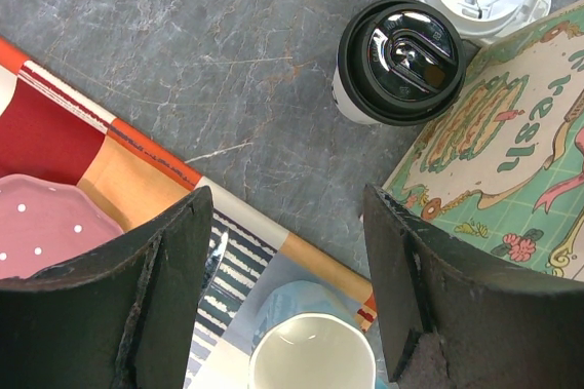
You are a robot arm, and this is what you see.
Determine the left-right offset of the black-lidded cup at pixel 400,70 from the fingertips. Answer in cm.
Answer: 7 cm right
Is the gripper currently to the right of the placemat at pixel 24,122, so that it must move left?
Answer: yes
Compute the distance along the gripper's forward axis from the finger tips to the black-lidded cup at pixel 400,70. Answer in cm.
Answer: 12 cm
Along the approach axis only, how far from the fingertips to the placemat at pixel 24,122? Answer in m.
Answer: 0.16 m
